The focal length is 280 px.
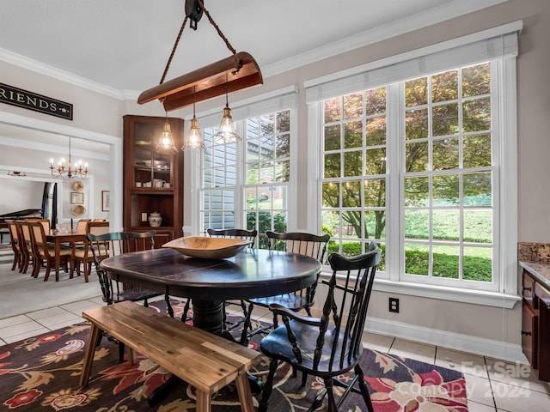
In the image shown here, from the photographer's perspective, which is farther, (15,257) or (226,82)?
(15,257)

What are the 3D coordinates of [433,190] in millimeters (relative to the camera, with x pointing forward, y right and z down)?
(2641, 1475, -148)

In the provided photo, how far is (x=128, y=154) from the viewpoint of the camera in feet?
14.2

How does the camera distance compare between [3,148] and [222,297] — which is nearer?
[222,297]

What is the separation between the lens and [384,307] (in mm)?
2762

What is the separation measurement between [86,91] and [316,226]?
3.68m

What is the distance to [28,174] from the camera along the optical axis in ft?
26.5

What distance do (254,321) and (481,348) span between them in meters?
2.04

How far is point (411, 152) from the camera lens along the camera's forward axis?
2.75 m

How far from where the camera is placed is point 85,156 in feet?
27.4

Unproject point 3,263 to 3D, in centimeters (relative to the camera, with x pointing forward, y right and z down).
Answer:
(654, -627, 134)

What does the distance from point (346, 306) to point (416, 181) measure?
1.48 m

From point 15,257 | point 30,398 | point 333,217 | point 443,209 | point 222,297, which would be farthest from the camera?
point 15,257

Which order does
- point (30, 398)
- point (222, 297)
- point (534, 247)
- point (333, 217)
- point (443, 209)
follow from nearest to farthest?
point (222, 297)
point (30, 398)
point (534, 247)
point (443, 209)
point (333, 217)

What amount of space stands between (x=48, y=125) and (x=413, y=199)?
4.39 metres

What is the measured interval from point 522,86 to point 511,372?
7.14 feet

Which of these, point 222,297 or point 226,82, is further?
point 226,82

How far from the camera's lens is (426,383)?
1.95m

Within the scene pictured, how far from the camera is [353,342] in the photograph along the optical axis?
141 cm

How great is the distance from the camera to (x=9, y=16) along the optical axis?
103 inches

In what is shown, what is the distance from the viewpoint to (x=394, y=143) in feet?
9.12

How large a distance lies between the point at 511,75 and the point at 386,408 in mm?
2617

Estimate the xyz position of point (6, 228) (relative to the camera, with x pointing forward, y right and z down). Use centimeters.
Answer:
(891, -843, 71)
